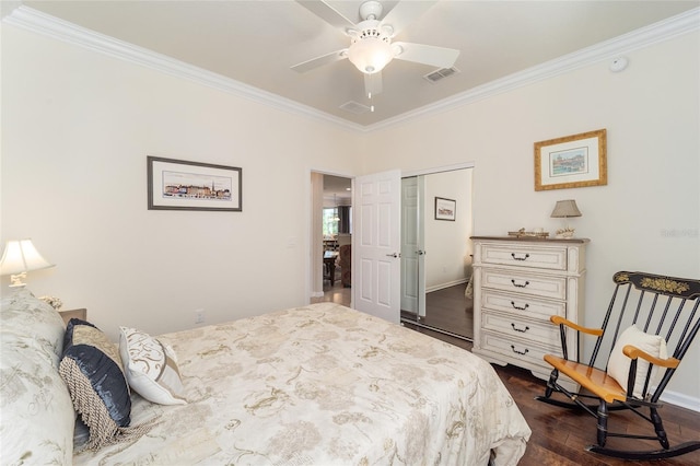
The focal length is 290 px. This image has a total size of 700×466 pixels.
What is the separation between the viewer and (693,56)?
6.94 ft

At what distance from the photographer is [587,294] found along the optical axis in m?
2.55

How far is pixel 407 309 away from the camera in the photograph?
4355 mm

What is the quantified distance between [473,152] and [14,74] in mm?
3958

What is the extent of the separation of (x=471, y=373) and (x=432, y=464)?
0.44 m

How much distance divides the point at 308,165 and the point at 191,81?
151 cm

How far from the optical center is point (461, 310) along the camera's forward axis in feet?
14.9

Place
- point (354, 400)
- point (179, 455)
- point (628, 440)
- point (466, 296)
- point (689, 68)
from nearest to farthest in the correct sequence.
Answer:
point (179, 455), point (354, 400), point (628, 440), point (689, 68), point (466, 296)

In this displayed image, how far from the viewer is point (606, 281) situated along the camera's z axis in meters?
2.46

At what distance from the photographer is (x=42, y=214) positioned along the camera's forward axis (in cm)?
213

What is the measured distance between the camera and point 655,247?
2248 mm

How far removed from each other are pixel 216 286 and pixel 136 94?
6.12 ft

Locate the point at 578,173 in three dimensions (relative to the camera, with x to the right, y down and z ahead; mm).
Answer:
(2035, -532, 2582)

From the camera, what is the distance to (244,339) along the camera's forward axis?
5.79 ft

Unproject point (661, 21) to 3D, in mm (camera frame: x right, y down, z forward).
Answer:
(2302, -1566, 2141)

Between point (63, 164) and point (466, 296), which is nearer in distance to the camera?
point (63, 164)

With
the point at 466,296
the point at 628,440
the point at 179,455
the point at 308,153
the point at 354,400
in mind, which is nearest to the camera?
the point at 179,455

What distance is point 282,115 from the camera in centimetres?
349

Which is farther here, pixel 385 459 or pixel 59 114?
pixel 59 114

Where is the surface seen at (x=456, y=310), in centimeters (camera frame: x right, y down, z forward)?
(168, 121, 456)

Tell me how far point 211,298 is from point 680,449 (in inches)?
141

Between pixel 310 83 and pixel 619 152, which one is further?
pixel 310 83

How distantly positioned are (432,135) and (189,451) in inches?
145
